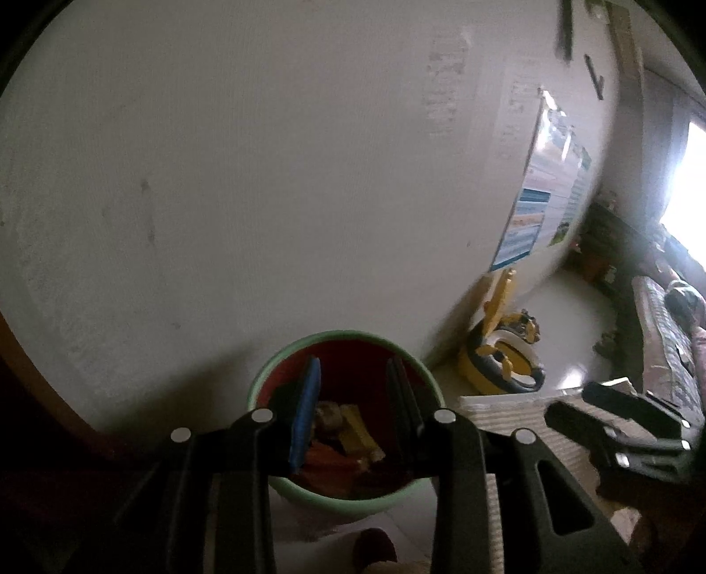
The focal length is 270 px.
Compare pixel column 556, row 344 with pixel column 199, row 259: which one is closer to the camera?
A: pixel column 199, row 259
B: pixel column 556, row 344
A
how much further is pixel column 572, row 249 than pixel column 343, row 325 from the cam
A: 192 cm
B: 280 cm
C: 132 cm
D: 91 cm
C
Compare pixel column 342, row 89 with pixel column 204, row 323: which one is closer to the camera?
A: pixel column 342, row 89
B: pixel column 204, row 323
A
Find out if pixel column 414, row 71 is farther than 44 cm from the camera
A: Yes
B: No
B
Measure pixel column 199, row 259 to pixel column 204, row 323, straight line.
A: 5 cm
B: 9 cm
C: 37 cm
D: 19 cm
B
